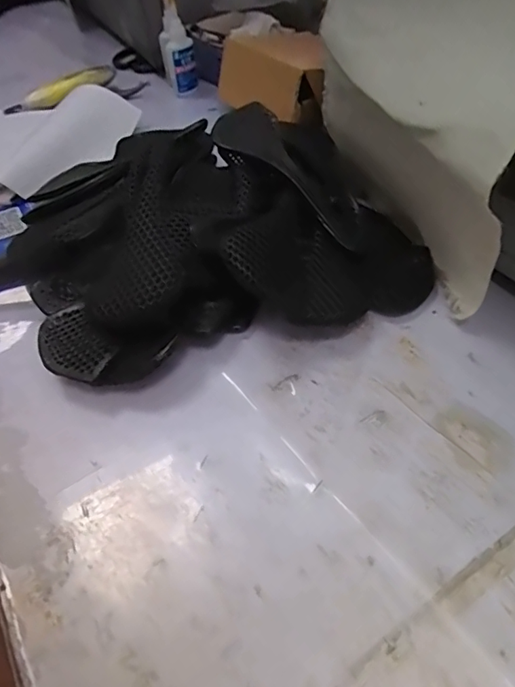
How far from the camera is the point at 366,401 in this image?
39.1 cm

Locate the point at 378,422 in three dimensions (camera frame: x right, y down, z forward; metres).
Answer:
(0.093, 0.061, 0.378)

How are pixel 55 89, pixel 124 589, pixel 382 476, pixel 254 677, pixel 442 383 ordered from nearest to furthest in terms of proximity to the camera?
pixel 254 677 < pixel 124 589 < pixel 382 476 < pixel 442 383 < pixel 55 89

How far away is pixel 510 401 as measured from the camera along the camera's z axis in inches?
15.08

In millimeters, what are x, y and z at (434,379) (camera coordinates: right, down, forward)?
(144, 29, 401)

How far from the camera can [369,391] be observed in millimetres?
397

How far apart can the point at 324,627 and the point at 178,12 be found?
29.82 inches

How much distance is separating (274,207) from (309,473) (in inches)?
9.77

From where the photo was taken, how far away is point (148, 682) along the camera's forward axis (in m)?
0.281

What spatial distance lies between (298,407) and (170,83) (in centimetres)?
59.0

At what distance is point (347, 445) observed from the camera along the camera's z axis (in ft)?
1.207

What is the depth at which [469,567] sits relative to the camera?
30.7 centimetres

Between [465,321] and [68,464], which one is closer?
[68,464]

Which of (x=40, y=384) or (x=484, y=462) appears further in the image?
(x=40, y=384)

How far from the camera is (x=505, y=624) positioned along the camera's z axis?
0.938 feet

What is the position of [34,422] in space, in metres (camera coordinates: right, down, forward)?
(-0.180, 0.064, 0.406)

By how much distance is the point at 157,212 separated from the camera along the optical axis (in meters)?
0.441

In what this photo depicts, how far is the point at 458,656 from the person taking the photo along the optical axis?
0.277m

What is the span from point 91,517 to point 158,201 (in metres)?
0.267

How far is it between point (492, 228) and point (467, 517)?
0.659ft

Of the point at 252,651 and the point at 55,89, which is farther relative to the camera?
the point at 55,89

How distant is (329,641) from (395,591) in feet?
0.163

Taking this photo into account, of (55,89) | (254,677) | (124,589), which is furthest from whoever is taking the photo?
(55,89)
